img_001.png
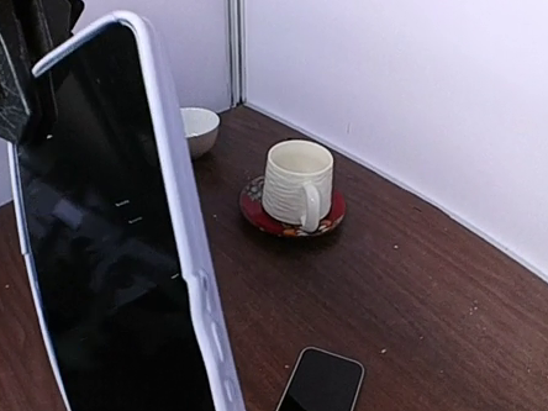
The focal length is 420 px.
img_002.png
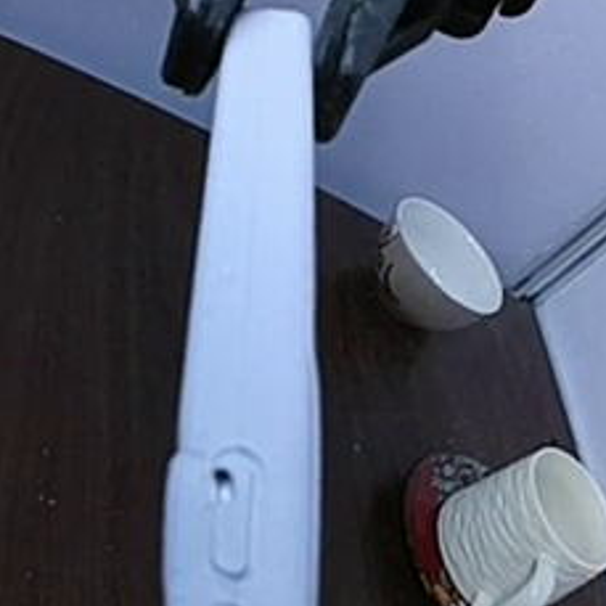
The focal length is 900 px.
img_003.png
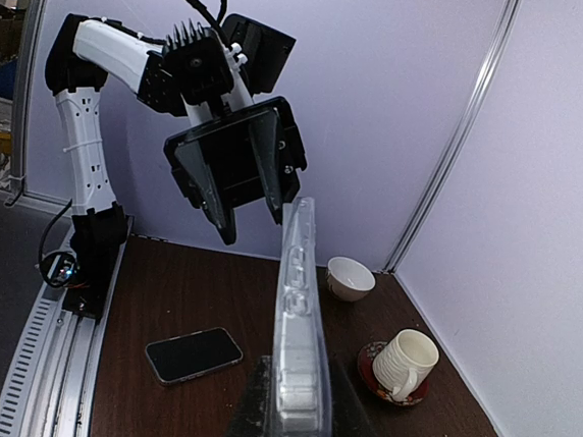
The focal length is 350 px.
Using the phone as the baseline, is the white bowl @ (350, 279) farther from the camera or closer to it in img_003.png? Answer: Farther.
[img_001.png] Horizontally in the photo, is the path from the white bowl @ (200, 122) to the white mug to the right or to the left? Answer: Right.
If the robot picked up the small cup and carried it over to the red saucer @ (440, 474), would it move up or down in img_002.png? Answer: Down.
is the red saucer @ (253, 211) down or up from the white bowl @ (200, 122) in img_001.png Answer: Down.
